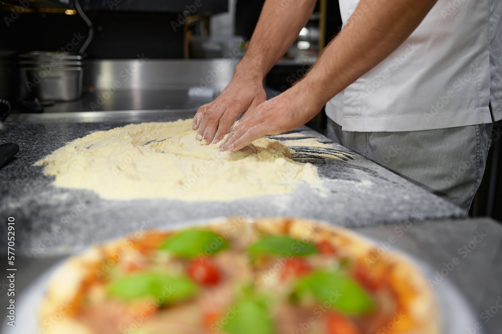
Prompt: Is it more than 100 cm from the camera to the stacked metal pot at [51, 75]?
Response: yes

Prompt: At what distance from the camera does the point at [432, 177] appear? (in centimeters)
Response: 90.0 cm from the camera.

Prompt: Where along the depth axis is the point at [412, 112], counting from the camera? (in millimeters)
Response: 895 mm, roughly.

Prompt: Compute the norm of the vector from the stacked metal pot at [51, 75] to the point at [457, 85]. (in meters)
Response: It's about 0.978 m.

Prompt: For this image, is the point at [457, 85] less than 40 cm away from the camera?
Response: no

